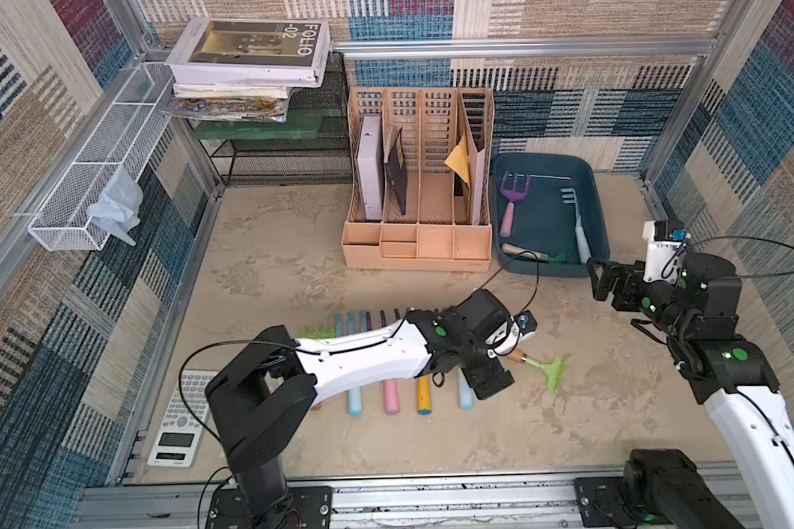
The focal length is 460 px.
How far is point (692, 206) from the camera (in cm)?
110.1
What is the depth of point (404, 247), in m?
1.025
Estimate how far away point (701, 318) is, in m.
0.555
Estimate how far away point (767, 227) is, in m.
0.869
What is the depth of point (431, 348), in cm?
59.0
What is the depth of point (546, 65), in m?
1.030
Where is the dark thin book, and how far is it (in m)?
(396, 160), 1.127 m
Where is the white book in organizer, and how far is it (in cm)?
(369, 155), 98.8 cm
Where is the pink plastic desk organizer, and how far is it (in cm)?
(440, 234), 102.5 cm
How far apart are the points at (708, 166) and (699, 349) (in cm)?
66.3
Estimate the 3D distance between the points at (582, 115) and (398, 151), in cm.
47.1
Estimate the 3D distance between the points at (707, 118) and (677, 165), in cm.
15.2
